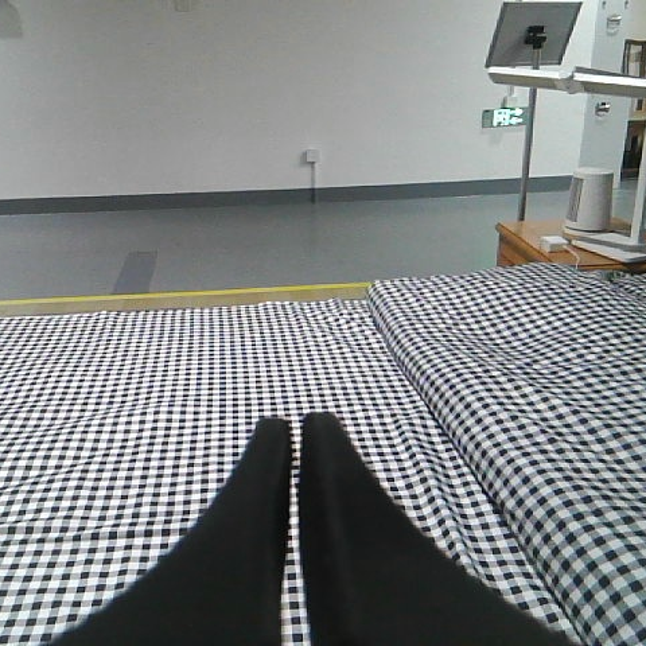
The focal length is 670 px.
Question: Determine the length of the speaker located at 590,202. Round it.
Answer: 0.2 m

Question: What distance separates the speaker located at 590,202 from the camera? Round it.
Answer: 1.9 m

